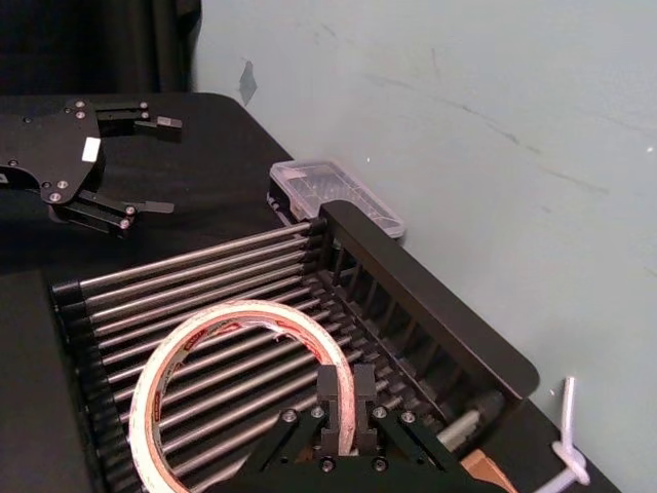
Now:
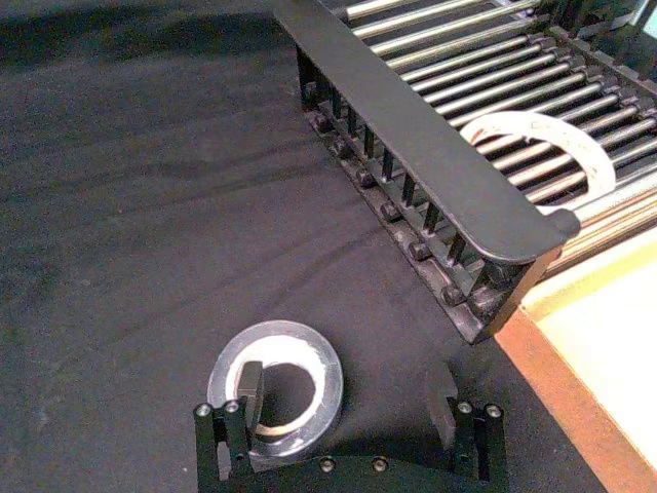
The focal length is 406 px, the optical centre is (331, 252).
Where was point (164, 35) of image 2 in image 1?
out of view
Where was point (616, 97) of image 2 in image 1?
[361, 354]
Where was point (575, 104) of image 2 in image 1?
hidden
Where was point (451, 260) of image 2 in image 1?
out of view
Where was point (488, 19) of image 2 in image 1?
[254, 272]
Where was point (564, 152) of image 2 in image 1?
hidden
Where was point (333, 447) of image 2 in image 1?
out of view
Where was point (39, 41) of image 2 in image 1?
out of view
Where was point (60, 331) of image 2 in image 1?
out of view
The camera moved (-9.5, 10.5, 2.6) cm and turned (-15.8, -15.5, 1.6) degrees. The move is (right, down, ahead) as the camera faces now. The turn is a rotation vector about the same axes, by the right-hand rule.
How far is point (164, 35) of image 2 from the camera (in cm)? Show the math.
In image 1: out of view, so can't triangulate
Depth by eye ≈ 40.6 cm
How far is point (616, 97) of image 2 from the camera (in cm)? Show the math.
In image 1: (361, 354)
Lens distortion: small
Without the rotation = (361, 354) rotated by (15.8, 15.5, -1.6) degrees = (476, 239)
Disparity in y = 239 − 97 = 142 px
Pixels from centre = 239 − 252 = -13 px
Depth = (focal length × move down − pixels from centre × move ahead) / disparity = (406 × 10.5 − (-13) × 2.6) / 142 = (4263 − (-33.8)) / 142 = 4296.8 / 142 = 30.3 cm
